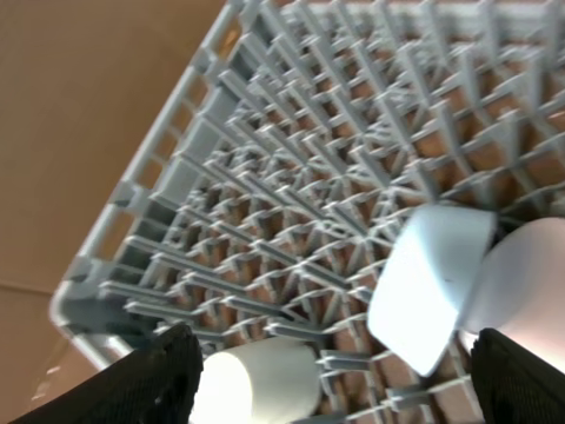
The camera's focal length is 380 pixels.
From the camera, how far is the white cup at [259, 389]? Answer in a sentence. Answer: The scene depth at the white cup at [259, 389] is 27.8 cm.
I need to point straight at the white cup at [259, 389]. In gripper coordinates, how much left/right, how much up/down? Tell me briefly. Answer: The gripper should go 5.4 cm left and 16.6 cm down.
